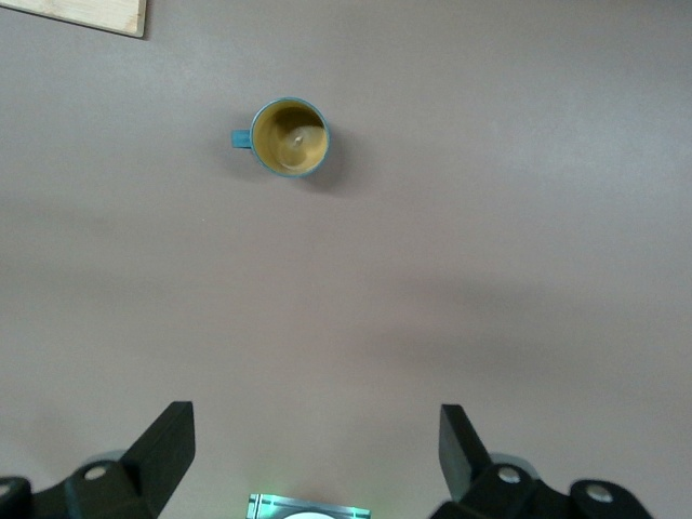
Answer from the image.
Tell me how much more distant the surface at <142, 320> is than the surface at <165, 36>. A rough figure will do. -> ~9 centimetres.
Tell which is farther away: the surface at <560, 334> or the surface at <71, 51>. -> The surface at <560, 334>.
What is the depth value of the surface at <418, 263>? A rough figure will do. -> ~57 centimetres.
